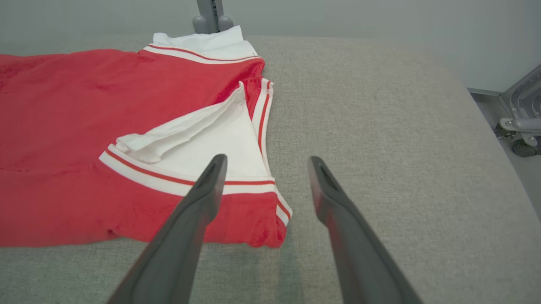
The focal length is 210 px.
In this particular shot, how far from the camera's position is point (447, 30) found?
52.6cm

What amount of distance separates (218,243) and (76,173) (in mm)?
140

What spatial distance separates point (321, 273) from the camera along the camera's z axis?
15.7 centimetres

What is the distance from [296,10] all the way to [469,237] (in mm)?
565

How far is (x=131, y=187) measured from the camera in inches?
6.51

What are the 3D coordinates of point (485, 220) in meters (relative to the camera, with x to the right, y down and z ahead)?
(0.203, 0.067, 0.183)

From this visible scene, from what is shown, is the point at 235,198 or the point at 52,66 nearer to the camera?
the point at 235,198

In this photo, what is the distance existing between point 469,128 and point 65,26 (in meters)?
0.95

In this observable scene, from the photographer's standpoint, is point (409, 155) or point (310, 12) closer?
point (409, 155)

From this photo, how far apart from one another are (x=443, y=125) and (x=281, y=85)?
0.19m

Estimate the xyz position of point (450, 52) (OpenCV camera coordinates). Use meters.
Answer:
(0.526, -0.282, 0.577)

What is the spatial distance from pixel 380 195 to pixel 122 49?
385mm

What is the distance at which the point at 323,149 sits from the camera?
0.680 feet

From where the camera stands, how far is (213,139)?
0.20 m

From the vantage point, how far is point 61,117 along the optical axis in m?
0.21

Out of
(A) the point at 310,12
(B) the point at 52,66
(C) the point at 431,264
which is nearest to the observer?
(C) the point at 431,264

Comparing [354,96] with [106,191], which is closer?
[106,191]

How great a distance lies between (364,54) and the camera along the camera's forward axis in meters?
0.29

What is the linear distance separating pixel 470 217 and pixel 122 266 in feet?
0.99

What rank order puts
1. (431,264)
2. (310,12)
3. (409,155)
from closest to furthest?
(431,264) → (409,155) → (310,12)

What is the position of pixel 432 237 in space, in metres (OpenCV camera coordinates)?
(0.141, 0.076, 0.173)

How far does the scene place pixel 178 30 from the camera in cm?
57.2

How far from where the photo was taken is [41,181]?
0.558 ft
